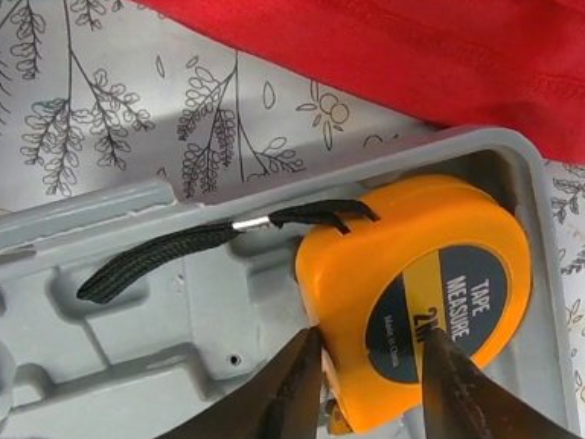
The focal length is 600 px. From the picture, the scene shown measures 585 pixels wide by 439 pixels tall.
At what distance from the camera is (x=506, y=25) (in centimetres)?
14.2

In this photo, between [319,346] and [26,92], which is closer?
[319,346]

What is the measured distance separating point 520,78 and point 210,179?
8.4cm

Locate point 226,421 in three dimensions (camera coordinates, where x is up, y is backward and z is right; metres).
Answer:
(-0.029, -0.085, -0.009)

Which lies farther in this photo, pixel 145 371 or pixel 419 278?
pixel 145 371

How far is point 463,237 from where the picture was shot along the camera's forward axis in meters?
0.14

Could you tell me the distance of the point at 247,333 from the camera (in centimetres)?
16.9

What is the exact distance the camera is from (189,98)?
0.520ft

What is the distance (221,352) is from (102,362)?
0.03 metres

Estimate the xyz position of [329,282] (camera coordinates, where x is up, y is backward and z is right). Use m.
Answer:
(-0.014, -0.136, 0.009)

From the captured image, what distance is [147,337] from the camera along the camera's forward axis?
0.17 metres

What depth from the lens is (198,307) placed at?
0.17 m

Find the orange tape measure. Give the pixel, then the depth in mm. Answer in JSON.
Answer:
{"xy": [415, 294], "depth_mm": 141}

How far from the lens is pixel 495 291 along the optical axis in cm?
14.8

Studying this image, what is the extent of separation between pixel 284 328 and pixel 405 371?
0.04m

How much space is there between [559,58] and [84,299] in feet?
0.44

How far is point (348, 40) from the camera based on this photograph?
0.478ft
